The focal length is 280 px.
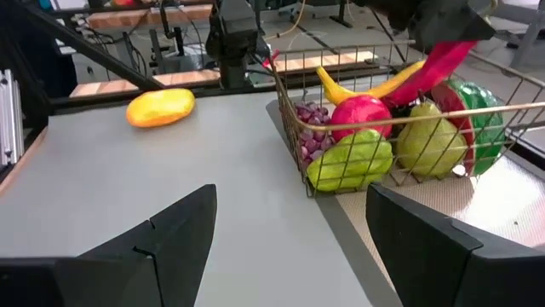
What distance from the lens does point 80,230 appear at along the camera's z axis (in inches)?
12.28

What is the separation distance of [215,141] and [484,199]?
370 mm

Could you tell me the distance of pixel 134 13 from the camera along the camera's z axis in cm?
130.7

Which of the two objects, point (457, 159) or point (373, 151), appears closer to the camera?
point (373, 151)

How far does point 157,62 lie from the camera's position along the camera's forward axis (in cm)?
254.4

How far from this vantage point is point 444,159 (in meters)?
0.33

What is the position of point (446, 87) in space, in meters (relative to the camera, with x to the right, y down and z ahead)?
(0.213, -0.077, 0.333)

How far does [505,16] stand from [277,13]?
2.78m

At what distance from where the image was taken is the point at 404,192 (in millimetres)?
343

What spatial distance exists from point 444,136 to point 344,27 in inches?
153.63

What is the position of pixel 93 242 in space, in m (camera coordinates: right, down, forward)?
(-0.193, 0.099, 0.299)

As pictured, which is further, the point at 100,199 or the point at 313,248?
the point at 100,199

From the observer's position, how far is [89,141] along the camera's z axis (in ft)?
1.48

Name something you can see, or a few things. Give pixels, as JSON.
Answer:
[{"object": "watermelon slice", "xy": [473, 104]}]

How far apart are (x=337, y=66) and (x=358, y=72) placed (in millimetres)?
52

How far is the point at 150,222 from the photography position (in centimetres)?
7.3

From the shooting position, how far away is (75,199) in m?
0.35

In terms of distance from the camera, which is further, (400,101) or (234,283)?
(400,101)
